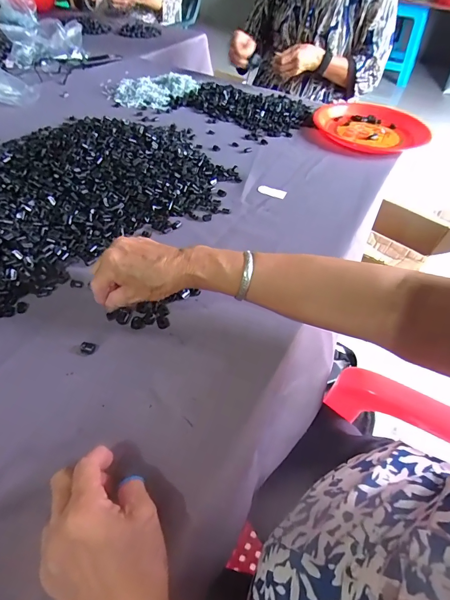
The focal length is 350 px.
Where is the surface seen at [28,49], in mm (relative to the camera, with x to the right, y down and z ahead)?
(-599, -764, 1076)

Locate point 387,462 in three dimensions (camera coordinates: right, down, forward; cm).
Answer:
(16.8, 16.9, 36.7)

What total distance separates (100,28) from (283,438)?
5.462ft

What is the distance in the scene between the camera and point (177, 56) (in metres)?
1.16

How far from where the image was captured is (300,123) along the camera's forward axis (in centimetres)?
85.6

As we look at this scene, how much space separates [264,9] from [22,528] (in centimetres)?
139.1

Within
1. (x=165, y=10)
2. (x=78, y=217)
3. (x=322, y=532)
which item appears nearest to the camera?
(x=322, y=532)

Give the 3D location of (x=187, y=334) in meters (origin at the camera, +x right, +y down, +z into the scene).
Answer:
(-0.045, 0.041, 0.428)

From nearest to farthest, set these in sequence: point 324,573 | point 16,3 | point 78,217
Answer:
1. point 324,573
2. point 78,217
3. point 16,3

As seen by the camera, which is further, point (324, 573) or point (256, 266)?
point (256, 266)

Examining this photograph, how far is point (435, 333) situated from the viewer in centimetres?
31.0

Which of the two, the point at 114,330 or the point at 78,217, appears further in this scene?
the point at 78,217

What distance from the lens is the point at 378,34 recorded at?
99.4cm

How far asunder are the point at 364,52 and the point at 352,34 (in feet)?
0.19

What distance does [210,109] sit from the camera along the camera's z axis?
2.809 feet

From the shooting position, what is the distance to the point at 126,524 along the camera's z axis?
0.25 meters

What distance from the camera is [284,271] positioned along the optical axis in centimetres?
36.2

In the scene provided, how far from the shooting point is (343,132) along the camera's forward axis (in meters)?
0.84

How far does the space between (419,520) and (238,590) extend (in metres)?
0.25

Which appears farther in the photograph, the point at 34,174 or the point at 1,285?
the point at 34,174

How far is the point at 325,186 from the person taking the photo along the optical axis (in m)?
0.67

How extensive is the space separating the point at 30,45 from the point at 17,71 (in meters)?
0.10

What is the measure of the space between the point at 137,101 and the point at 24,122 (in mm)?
265
